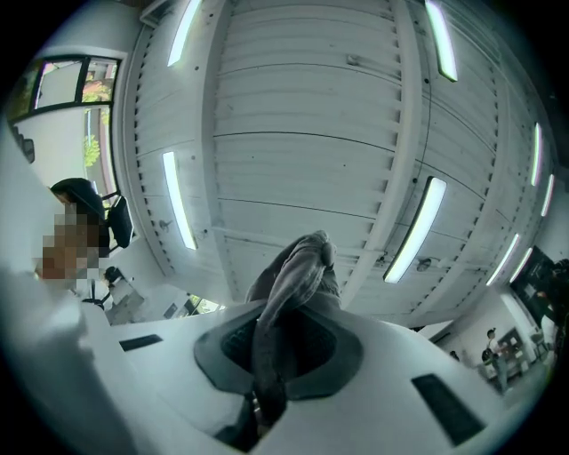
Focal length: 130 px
**Question:** i need the depth for pixel (181, 249)
[m] A rough figure will do.
**Answer:** Roughly 2.3 meters.

**Question:** Would pixel (241, 179) be more than 3 meters from the camera in this shot? Answer yes or no.
**Answer:** No

**Question:** how much further back is pixel (209, 278) compared to pixel (388, 252)
[m] A rough figure will do.
**Answer:** 1.0 meters.

**Question:** Which object lies further away from the lens, pixel (176, 315) or pixel (333, 157)?
**Answer:** I think pixel (176, 315).

**Question:** What's the distance to pixel (396, 280) from the camera position? [m] A rough figure will do.
**Answer:** It's roughly 1.2 meters from the lens.

